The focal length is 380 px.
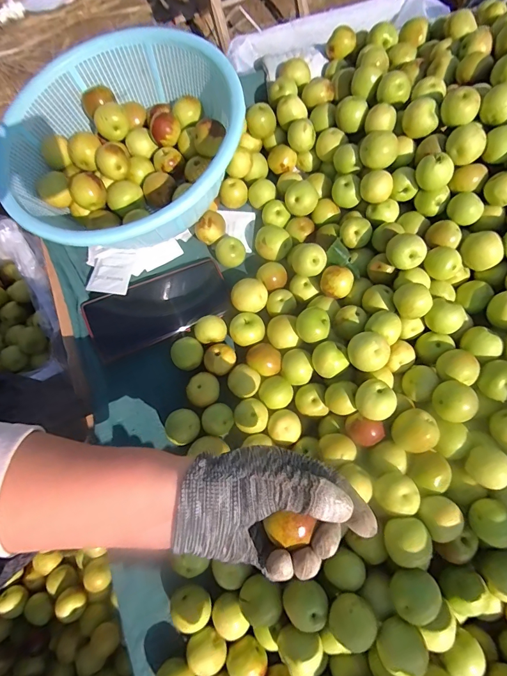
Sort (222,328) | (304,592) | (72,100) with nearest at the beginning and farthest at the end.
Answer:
1. (304,592)
2. (222,328)
3. (72,100)

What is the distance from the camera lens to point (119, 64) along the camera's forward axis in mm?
447

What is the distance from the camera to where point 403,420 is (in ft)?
1.152

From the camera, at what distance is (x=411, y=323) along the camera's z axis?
0.392 meters

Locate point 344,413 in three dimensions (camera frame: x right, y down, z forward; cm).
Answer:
(9.0, 7.4, 37.5)

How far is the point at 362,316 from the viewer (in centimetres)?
39.8

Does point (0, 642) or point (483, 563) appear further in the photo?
point (0, 642)

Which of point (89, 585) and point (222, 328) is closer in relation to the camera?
point (222, 328)

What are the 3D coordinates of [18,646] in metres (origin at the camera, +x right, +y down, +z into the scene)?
(-0.303, 0.397, 0.488)

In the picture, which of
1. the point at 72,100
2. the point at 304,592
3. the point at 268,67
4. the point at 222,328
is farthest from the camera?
the point at 268,67

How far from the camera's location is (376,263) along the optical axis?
0.413 m

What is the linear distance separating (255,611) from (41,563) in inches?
14.13

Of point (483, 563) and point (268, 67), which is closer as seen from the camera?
point (483, 563)

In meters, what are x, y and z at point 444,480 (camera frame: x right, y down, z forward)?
(0.170, 0.126, 0.339)

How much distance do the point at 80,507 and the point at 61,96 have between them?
0.468 metres

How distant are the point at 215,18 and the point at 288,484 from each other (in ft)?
3.741

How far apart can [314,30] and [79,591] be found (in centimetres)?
107.2

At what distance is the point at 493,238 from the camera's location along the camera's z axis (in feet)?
1.255

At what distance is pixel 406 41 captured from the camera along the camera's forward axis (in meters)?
0.488

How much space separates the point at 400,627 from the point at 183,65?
592 millimetres

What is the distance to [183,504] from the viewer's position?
0.757ft

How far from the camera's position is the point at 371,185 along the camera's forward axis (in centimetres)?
41.2

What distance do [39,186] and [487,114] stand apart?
48.6 centimetres
